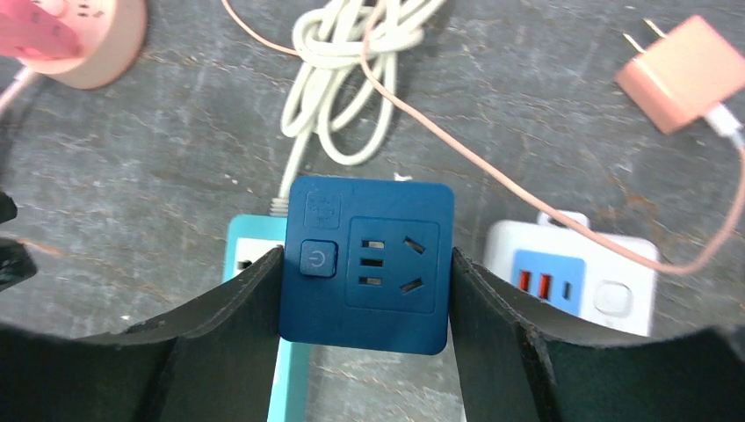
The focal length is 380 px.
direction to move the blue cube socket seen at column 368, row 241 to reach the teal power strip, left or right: left
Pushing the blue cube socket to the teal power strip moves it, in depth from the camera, farther
